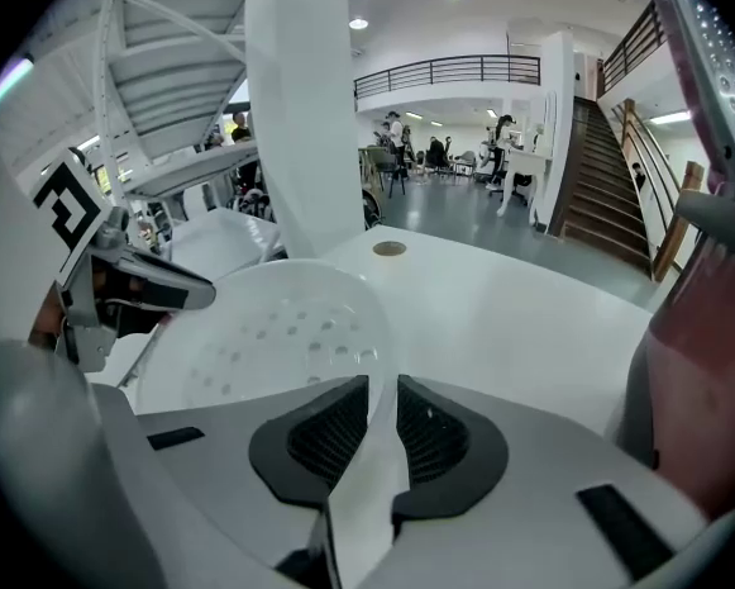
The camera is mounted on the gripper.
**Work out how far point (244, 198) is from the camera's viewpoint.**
~160.3 cm

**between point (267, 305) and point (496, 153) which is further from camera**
point (496, 153)

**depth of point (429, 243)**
~33.0 cm

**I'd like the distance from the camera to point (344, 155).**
~51.3 cm

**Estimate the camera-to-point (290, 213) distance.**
~55.0 cm

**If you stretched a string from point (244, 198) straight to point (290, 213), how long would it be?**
~159.9 cm

